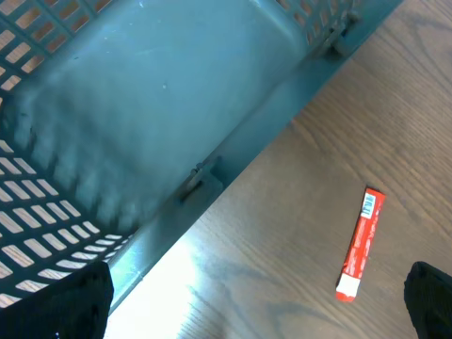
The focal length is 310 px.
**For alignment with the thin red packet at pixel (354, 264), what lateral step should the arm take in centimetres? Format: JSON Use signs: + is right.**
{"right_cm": 13.5}

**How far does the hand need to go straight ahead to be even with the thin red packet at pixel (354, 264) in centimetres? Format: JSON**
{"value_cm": 25.4}

